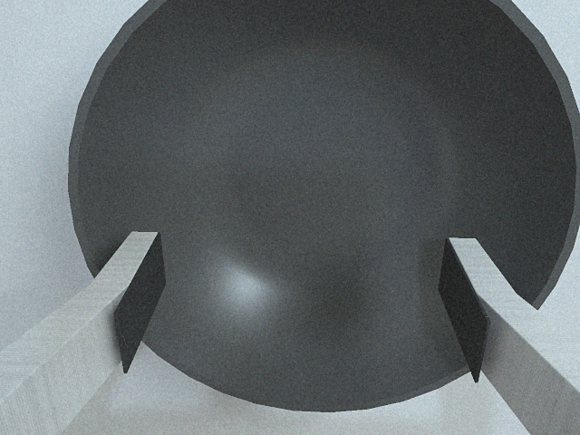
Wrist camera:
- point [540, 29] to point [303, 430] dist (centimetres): 19.7
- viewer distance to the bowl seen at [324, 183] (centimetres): 19.9
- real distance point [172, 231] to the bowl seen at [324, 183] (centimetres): 5.9
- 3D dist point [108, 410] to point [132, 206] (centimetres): 12.6
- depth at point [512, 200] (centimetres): 17.6
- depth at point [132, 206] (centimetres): 18.2
